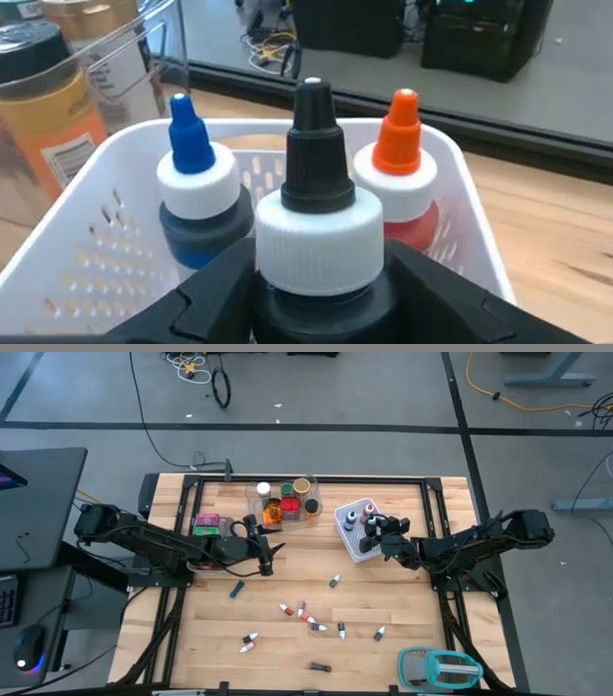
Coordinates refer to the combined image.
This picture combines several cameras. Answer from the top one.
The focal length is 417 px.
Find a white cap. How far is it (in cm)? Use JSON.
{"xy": [318, 248], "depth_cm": 7.9}
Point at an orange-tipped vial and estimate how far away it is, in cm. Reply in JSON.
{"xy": [401, 161], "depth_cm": 12.8}
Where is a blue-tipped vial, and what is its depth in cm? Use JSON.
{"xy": [192, 182], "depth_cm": 13.5}
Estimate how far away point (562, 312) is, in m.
0.20
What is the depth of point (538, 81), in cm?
202.0
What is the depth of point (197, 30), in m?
2.73
